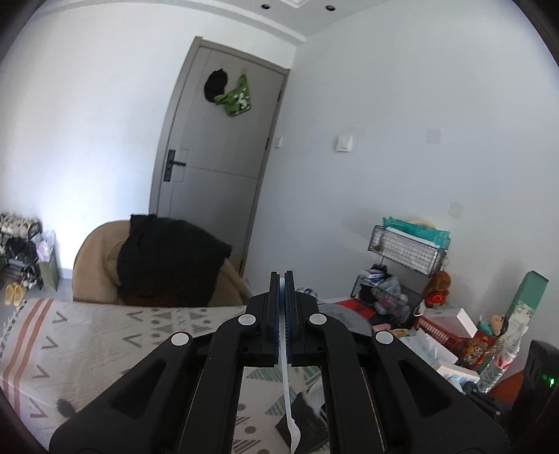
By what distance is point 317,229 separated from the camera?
1.18 metres

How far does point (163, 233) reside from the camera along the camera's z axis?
1.691ft

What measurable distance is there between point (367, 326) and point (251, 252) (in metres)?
1.52

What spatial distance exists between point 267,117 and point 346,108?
2.603ft

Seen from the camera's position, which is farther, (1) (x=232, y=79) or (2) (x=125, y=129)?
(1) (x=232, y=79)

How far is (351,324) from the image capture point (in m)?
0.40

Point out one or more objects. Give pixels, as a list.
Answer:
- holder (300, 416)
- long white plastic spoon (287, 377)

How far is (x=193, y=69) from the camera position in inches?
47.02

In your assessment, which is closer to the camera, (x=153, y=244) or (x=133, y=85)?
(x=153, y=244)

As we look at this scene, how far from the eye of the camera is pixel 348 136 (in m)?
1.02

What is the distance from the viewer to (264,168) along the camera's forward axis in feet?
5.78

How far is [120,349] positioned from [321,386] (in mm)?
357

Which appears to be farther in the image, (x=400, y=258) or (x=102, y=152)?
(x=102, y=152)

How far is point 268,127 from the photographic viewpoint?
1.66m

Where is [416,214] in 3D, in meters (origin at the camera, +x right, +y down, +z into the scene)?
(0.527, -0.033, 0.702)

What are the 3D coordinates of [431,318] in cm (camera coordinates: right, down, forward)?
(45.7, 28.6, 47.9)

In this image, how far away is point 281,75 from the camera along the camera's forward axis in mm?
1551

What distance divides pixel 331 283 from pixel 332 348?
1058 millimetres
